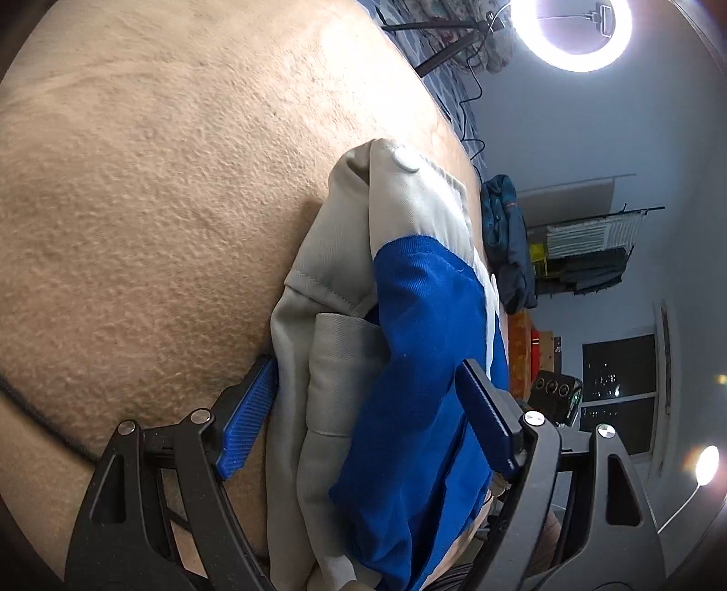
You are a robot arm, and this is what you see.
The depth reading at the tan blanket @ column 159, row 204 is seventy-four millimetres.
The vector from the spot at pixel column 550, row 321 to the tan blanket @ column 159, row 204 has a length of three thousand eight hundred twenty-eight millimetres.
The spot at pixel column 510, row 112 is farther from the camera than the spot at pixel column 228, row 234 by one thousand two hundred twenty-two millimetres.
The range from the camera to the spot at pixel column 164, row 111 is seventy millimetres.
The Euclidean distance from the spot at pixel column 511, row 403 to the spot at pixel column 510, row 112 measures one thousand nine hundred millimetres.
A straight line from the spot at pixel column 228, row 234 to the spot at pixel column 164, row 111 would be sixty-one millimetres long.
